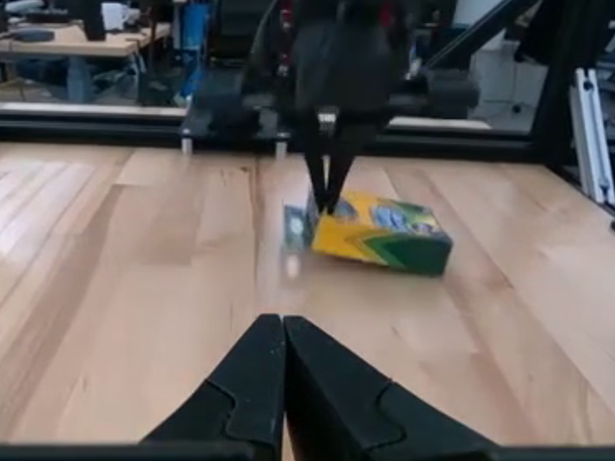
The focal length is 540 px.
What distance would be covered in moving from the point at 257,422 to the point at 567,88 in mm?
656

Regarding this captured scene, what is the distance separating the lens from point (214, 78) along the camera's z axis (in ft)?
1.882

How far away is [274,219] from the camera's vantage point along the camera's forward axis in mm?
464

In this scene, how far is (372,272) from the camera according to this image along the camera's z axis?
1.312ft

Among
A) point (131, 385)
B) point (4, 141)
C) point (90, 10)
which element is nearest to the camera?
point (131, 385)

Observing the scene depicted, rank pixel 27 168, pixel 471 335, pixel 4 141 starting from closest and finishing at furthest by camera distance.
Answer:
1. pixel 471 335
2. pixel 27 168
3. pixel 4 141

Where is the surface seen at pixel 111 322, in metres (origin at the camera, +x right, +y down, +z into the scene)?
(-0.119, 0.056, 0.313)

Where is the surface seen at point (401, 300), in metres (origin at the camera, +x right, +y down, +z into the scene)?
(0.061, 0.047, 0.369)

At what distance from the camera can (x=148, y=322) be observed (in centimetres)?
31.7

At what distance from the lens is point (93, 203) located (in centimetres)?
46.4

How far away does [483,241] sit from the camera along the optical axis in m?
0.464

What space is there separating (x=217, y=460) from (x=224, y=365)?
0.153ft

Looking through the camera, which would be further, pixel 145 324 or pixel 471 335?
pixel 471 335

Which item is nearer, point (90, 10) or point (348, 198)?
point (348, 198)

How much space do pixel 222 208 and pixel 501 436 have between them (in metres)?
0.293

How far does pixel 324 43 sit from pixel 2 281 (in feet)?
0.847

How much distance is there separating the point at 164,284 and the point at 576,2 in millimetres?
510

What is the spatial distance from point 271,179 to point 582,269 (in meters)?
0.282

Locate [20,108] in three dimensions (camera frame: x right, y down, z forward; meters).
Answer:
(-0.375, -0.160, 0.662)

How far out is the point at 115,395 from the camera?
260mm

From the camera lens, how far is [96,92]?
7.536 ft

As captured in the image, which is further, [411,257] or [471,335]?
[411,257]

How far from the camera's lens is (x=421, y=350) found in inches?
12.69
